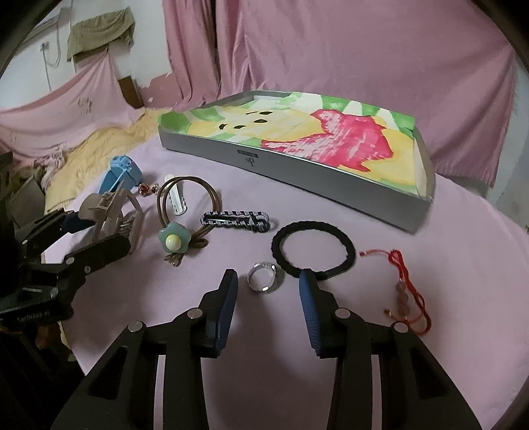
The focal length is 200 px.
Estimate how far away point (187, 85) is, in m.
1.376
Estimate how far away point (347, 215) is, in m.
0.162
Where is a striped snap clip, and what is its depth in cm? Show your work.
Location: (236, 220)
Endpoints: (200, 220), (270, 222)
Size in pixels = √((270 - 200)² + (222 - 220)²) = 70 px
Real size ≈ 5.8 cm
Depth = focal length × real size / size in pixels = 200 × 5.8 / 70 = 16.6 cm
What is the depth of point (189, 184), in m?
0.204
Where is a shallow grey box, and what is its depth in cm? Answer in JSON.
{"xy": [298, 175], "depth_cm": 16.9}
